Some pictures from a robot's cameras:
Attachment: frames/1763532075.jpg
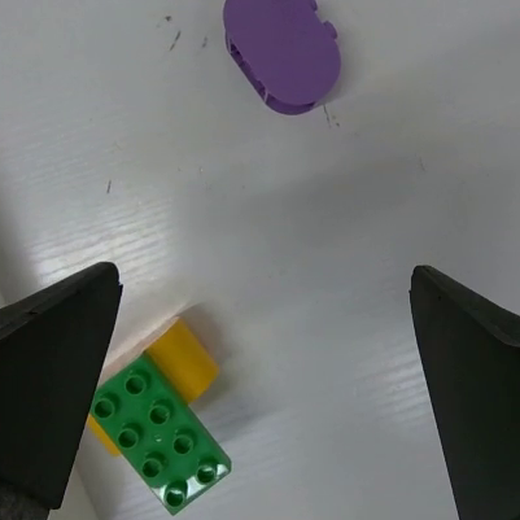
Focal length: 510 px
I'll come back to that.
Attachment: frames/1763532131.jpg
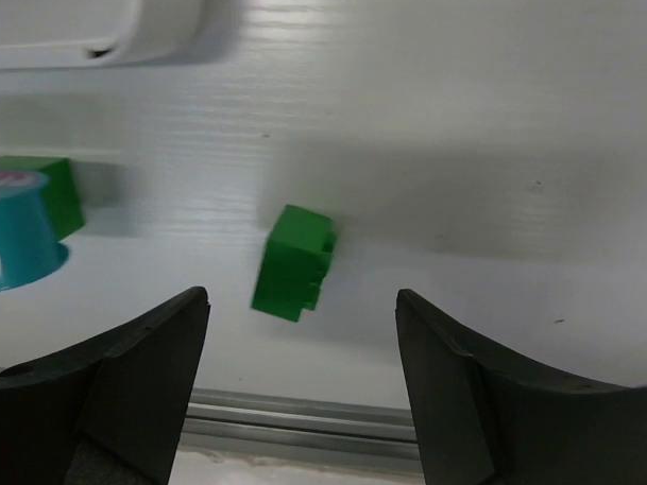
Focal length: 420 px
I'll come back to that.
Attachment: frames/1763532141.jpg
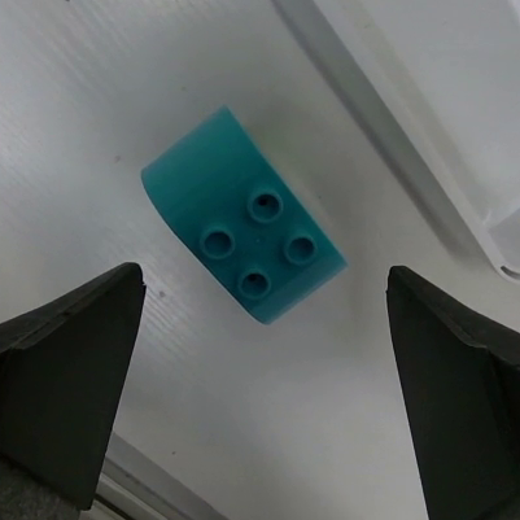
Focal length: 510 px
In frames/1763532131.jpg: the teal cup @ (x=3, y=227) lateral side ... Left
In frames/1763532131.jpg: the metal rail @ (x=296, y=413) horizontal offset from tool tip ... 4 mm to the left
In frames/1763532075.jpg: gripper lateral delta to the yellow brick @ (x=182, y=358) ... 39 mm to the left
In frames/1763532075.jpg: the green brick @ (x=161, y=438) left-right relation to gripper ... Left
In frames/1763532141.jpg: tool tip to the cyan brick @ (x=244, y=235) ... 18 mm
